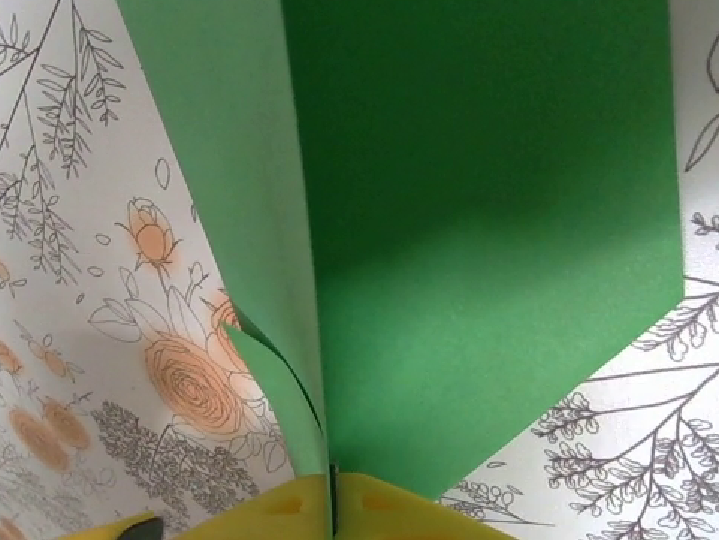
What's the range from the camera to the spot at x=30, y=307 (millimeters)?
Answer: The depth of the spot at x=30, y=307 is 209 millimeters.
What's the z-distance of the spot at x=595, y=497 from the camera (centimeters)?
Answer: The spot at x=595, y=497 lies at roughly 12.8 centimeters from the camera.
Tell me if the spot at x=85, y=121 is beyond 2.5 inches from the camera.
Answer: Yes.
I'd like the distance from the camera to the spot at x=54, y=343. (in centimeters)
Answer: The estimated depth of the spot at x=54, y=343 from the camera is 21.5 centimeters.
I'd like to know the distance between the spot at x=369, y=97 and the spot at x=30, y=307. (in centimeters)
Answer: The straight-line distance between the spot at x=369, y=97 and the spot at x=30, y=307 is 17.1 centimeters.
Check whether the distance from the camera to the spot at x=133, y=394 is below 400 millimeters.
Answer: Yes.
